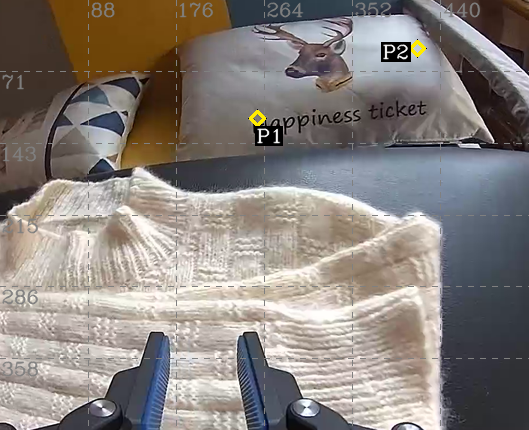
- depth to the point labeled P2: 51.5 centimeters
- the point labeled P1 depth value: 51.8 centimeters
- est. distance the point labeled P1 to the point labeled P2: 31.8 centimeters
